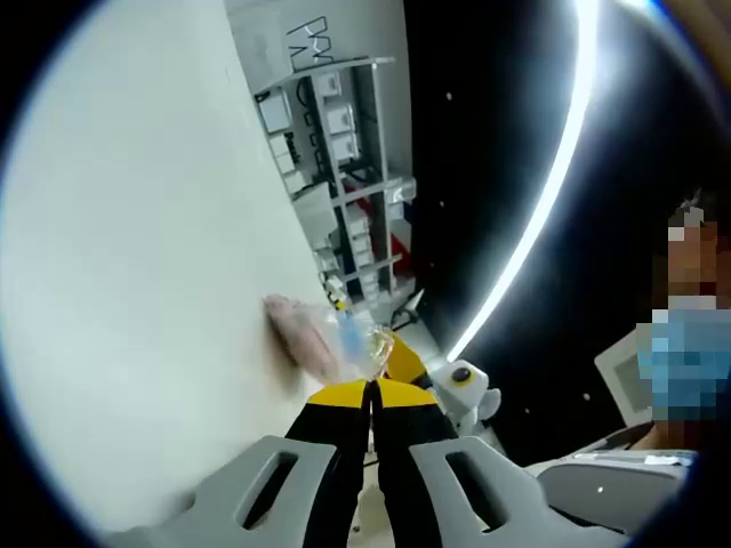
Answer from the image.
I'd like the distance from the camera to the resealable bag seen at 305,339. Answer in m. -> 0.164 m.
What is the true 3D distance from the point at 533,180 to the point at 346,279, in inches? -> 128.5 in.
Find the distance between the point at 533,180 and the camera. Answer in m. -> 1.963 m.
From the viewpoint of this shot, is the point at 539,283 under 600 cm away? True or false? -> True.
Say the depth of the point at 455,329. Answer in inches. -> 204.5 in.
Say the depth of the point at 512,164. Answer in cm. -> 211.7 cm.
